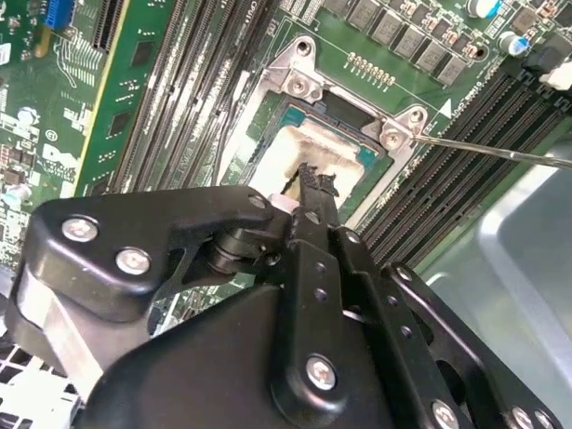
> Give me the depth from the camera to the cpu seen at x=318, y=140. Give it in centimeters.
It's roughly 15.8 cm from the lens.
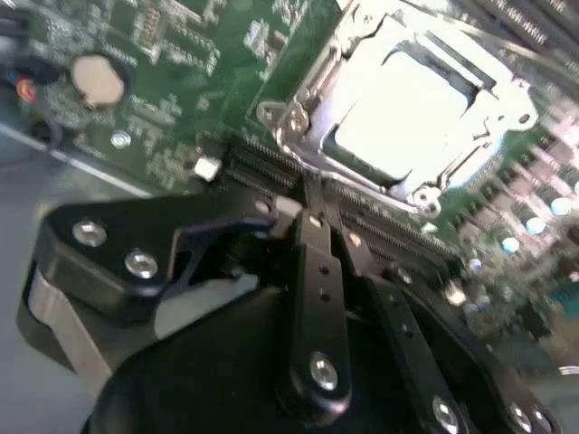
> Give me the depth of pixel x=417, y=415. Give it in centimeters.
It's roughly 6.3 cm from the lens.
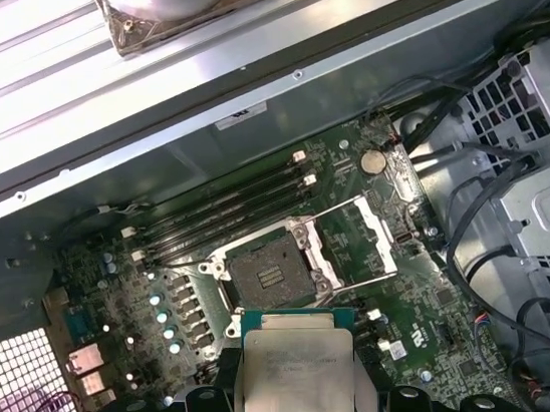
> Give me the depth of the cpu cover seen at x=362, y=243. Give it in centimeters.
It's roughly 32.2 cm from the lens.
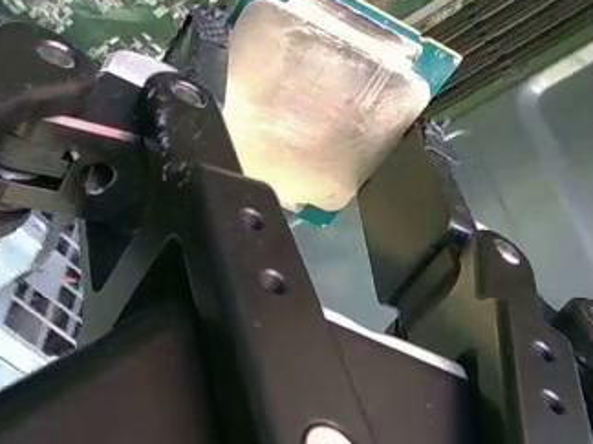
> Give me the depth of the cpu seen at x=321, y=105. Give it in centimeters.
It's roughly 14.5 cm from the lens.
